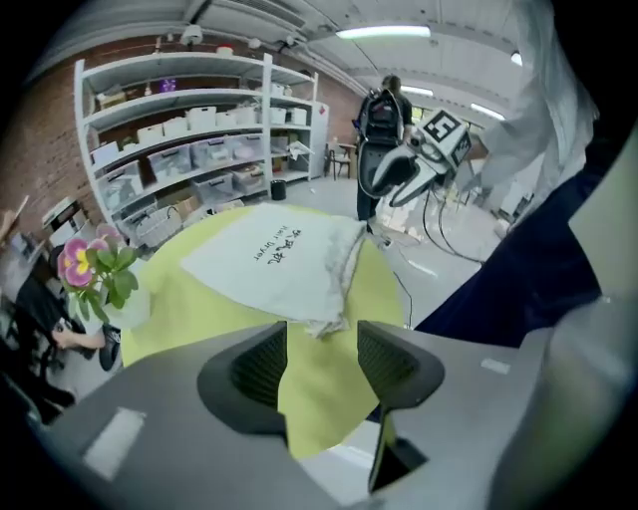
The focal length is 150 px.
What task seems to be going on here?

A gripper seems to be about to handle the white drawstring bag on the round table.

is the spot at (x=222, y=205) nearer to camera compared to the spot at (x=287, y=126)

Yes

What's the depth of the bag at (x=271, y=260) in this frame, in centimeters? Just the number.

24.5

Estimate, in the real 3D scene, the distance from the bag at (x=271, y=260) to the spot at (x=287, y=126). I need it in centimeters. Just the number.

244.0

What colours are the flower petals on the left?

Pink and yellow

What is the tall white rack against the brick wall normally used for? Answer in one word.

Storage

